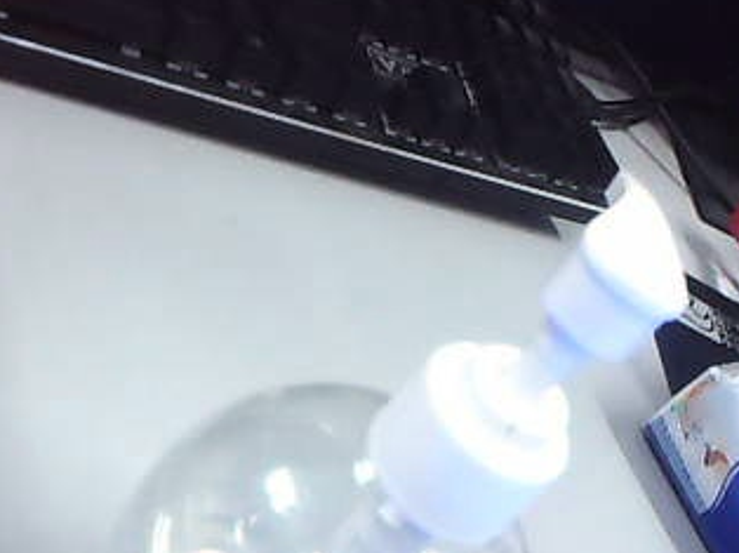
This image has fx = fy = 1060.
I need to know: is pixel x=12, y=165 nearer the camera than pixel x=316, y=478 is? no
I need to know: is pixel x=260, y=175 nearer the camera than pixel x=116, y=212 is? no
I need to know: is pixel x=62, y=328 nearer the camera than pixel x=622, y=217 is? no
Estimate the distance from the camera to pixel x=333, y=540. Answer in centimetres. roughly 18.1 centimetres
Could you tell me how far apart pixel x=333, y=540 and pixel x=116, y=212 really are (centimetres)? roughly 21.4 centimetres
